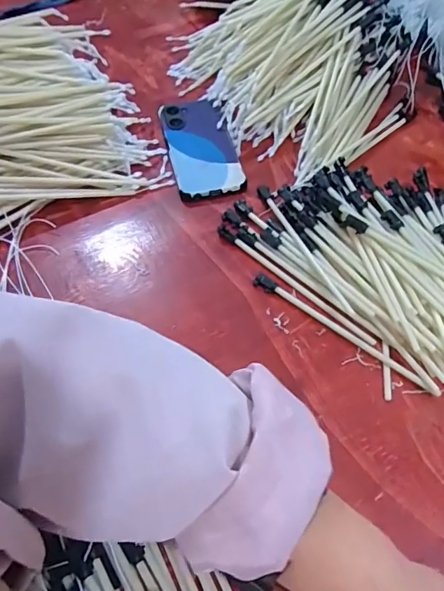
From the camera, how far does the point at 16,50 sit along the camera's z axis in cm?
54.1

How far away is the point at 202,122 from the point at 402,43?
0.28m

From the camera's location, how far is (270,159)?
0.56m

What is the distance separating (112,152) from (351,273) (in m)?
0.30

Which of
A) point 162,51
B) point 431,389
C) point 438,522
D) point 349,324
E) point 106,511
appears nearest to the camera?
point 106,511

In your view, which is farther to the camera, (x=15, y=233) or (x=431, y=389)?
(x=15, y=233)

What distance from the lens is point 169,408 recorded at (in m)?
0.22

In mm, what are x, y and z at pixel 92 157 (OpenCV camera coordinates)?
(-142, -151, 517)

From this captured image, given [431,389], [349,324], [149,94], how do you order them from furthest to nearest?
[149,94] → [349,324] → [431,389]

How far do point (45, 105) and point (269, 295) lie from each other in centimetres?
31.7

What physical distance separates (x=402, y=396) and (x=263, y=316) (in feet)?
0.48

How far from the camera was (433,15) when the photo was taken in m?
0.63

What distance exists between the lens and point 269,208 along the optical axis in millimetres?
511

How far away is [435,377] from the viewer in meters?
0.38

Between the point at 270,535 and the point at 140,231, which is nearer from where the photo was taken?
the point at 270,535

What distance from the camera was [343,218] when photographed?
44.6cm

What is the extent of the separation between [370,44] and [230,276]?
0.37 meters

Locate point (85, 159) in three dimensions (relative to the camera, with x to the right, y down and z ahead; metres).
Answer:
(-0.148, -0.148, 0.514)

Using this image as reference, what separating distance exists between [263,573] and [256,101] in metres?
0.50

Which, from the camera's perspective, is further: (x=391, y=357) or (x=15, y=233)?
(x=15, y=233)

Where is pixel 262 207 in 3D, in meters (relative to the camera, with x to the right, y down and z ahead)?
(0.049, -0.099, 0.519)

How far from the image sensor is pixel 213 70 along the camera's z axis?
0.62m

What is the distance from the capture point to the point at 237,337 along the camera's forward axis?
42.1cm
